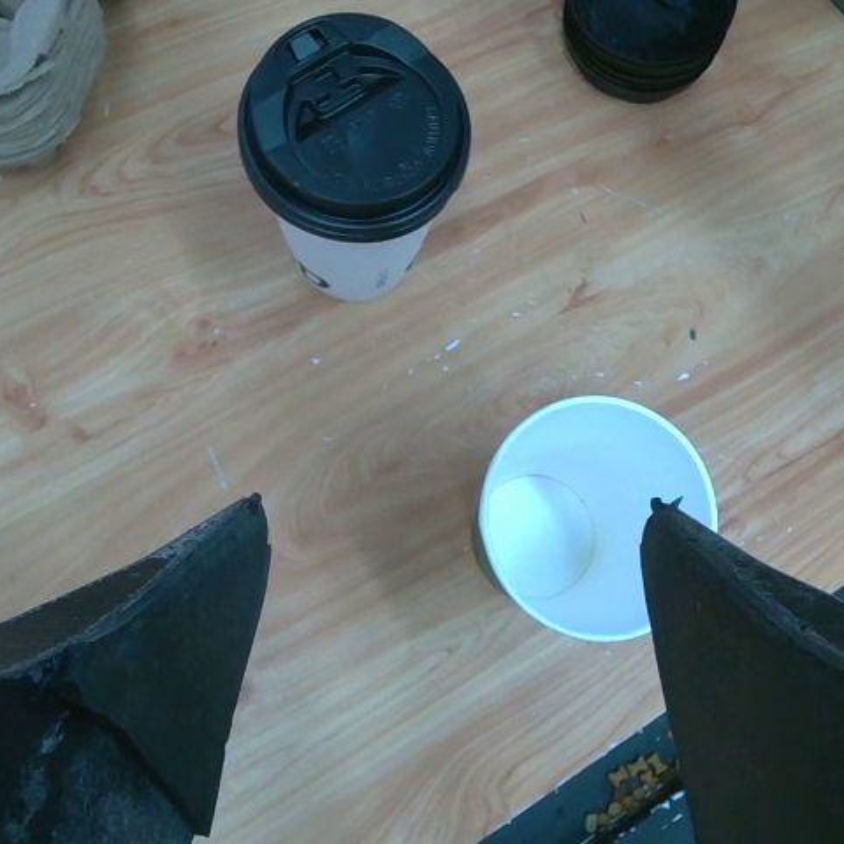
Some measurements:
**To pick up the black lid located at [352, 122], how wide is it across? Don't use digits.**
nine centimetres

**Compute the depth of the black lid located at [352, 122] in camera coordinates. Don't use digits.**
twenty-nine centimetres

